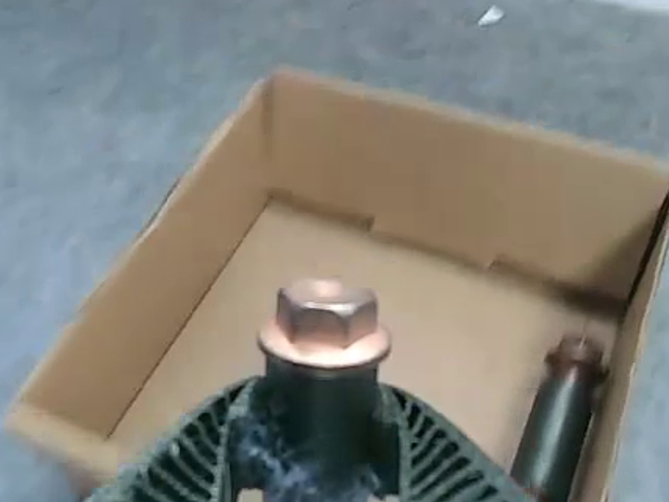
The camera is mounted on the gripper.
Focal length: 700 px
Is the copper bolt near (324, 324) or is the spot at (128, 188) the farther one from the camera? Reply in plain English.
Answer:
I think the spot at (128, 188).
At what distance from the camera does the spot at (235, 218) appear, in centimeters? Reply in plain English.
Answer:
Roughly 27.9 cm.
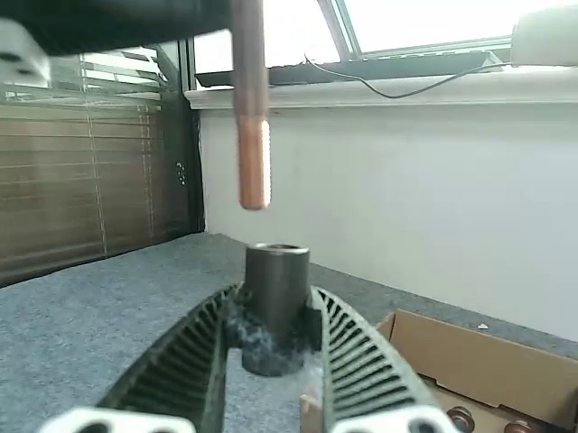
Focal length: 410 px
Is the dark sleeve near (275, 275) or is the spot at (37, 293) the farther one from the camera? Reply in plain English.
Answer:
I think the spot at (37, 293).
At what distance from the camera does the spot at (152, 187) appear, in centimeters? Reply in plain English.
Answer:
Roughly 76.5 cm.
